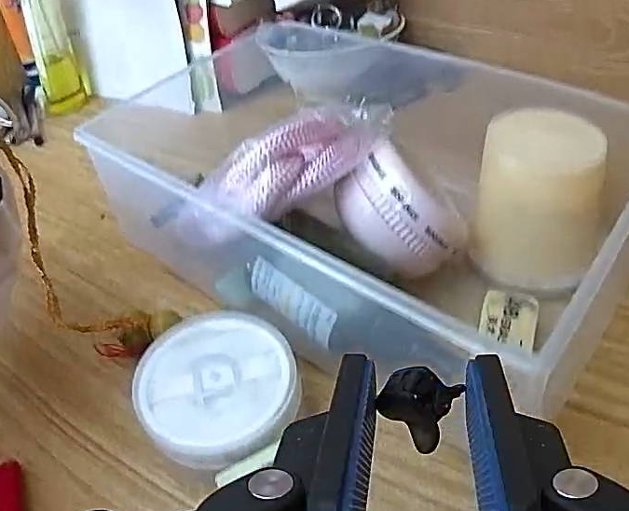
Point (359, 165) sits 9.3in from the camera.
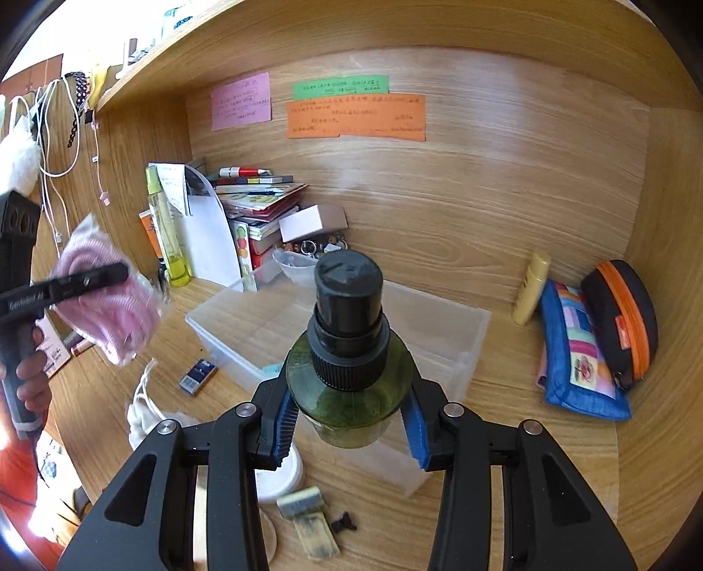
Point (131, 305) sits 6.6in from the camera.
